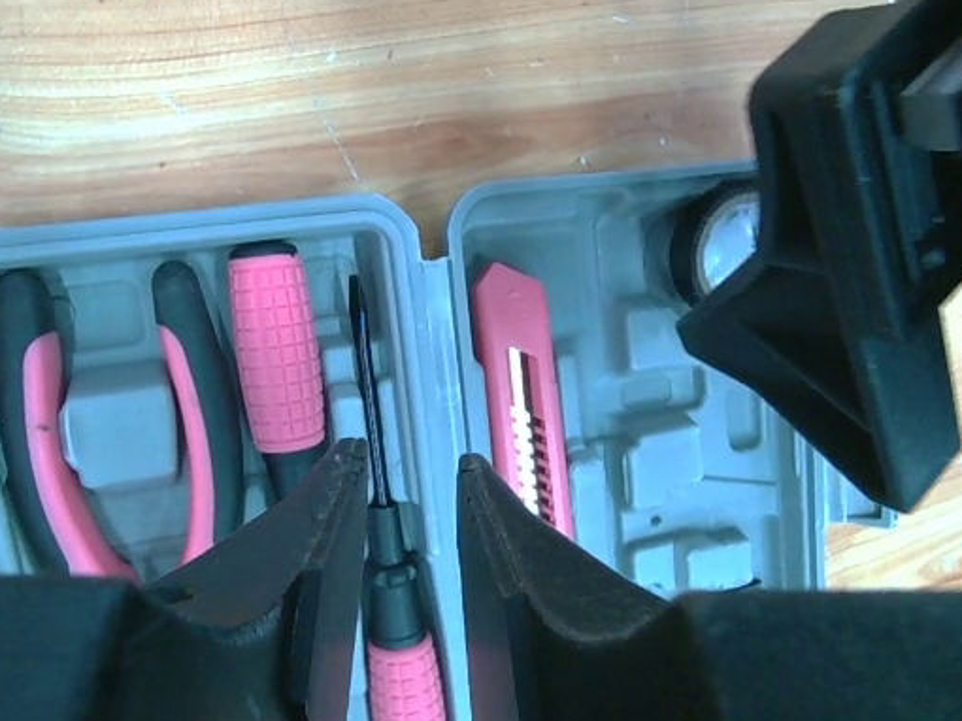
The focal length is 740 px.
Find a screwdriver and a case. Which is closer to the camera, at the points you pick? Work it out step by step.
Screwdriver: pixel (270, 291), depth ~ 19.1 cm
Case: pixel (696, 491), depth ~ 24.5 cm
Compare the depths: 19.1 < 24.5
Closer: screwdriver
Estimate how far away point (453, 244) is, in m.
0.20
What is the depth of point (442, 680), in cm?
22.2
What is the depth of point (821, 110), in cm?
10.1
